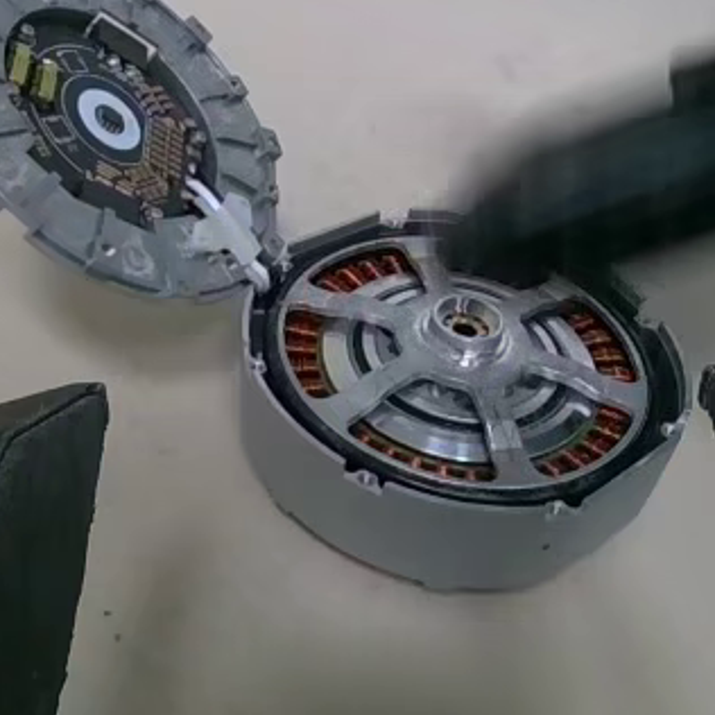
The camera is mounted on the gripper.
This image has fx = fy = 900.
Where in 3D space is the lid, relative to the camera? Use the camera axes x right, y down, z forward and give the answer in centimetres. [-4.5, -4.0, 17.8]
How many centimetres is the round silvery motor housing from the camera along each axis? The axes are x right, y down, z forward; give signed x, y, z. [3.0, 2.4, 16.6]
